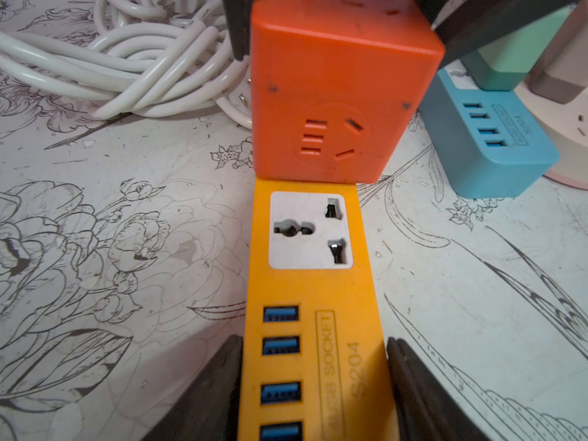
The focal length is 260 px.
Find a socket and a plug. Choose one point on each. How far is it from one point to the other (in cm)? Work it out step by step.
Socket: at (311, 298), depth ≈ 8.4 cm
Plug: at (340, 90), depth ≈ 7.8 cm
Difference across the image ≈ 6.1 cm
Depth difference = 8.4 - 7.8 = 0.6 cm
Straight-line distance = √(difference across the image² + depth difference²) = √(6.1² + 0.6²) = 6.1 cm
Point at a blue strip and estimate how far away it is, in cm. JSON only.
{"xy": [488, 146], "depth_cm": 14.5}
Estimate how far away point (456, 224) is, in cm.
15.1
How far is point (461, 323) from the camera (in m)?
0.124
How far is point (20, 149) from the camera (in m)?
0.155
